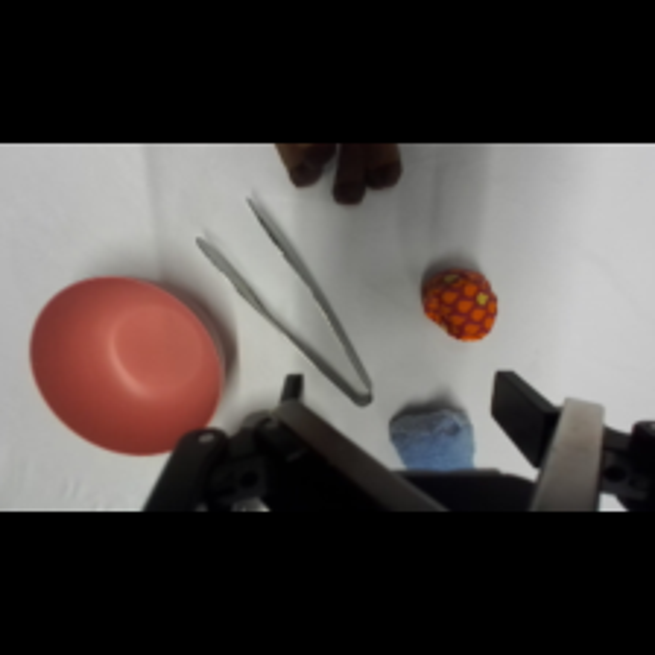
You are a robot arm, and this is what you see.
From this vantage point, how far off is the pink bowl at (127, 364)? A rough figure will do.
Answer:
The pink bowl at (127, 364) sits 38 cm from the camera.
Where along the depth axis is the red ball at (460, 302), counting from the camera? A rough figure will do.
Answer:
Relative to the camera, the red ball at (460, 302) sits at a depth of 30 cm.
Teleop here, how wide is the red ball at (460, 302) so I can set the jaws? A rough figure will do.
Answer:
The red ball at (460, 302) has a width of 6 cm.
